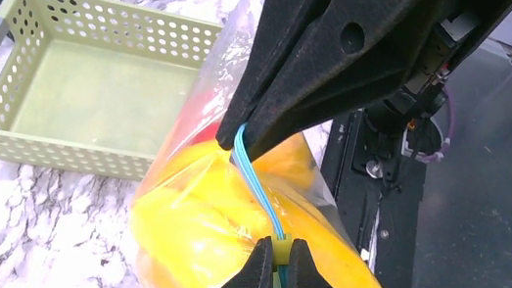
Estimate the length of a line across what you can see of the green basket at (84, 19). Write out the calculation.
True size ≈ 21.4 cm
Opposite edges: (71, 169), (111, 1)
Size in pixels = sqrt((111 - 71)^2 + (169 - 1)^2) = 173 px
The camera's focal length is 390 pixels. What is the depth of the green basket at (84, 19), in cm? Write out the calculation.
Distance = focal length * true size / size in pixels = 390 * 21.4 / 173 = 48.2 cm
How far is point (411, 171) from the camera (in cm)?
57.8
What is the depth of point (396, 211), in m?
0.544
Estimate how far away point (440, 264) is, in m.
0.528
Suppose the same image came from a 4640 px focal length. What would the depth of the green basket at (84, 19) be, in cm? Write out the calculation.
Distance = focal length * true size / size in pixels = 4640 * 21.4 / 173 = 574.0 cm
